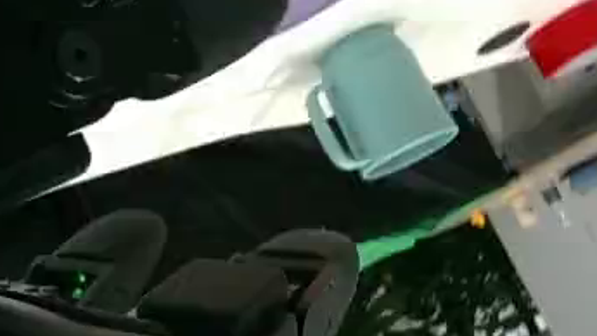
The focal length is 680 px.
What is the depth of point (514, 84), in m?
2.03
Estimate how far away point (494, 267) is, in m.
4.16
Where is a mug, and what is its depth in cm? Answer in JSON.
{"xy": [385, 104], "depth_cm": 47.9}
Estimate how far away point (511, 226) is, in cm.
260.8
